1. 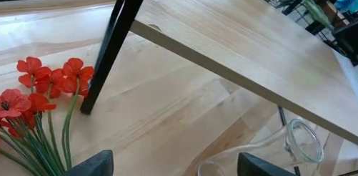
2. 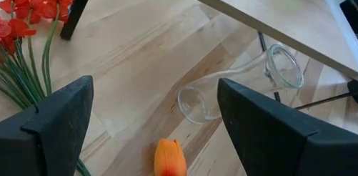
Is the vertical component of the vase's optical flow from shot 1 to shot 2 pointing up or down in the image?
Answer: up
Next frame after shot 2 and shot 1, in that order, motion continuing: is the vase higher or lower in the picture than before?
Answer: lower
